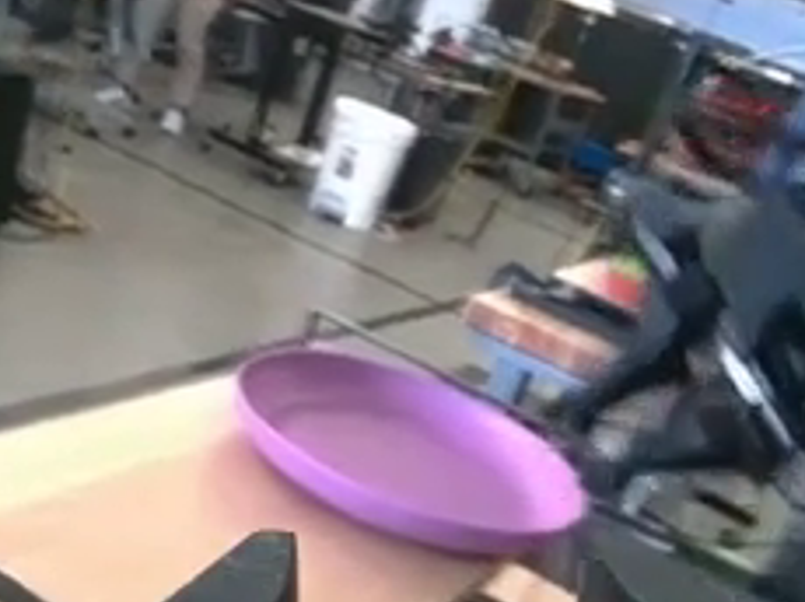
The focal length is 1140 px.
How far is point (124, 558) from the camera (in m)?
0.447
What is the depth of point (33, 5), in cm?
488.6
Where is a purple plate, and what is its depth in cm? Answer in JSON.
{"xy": [407, 442], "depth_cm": 65.5}
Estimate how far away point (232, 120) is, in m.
5.530
